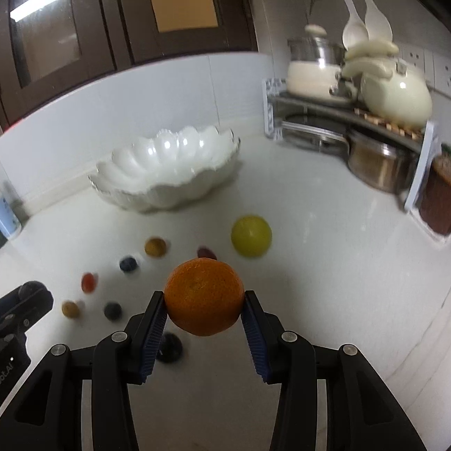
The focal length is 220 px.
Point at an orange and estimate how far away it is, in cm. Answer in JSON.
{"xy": [205, 298], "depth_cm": 10.1}
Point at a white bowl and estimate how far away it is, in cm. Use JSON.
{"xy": [165, 173], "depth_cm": 43.1}
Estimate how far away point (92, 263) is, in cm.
28.3
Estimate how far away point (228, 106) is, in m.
0.480
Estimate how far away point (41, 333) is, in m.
0.203
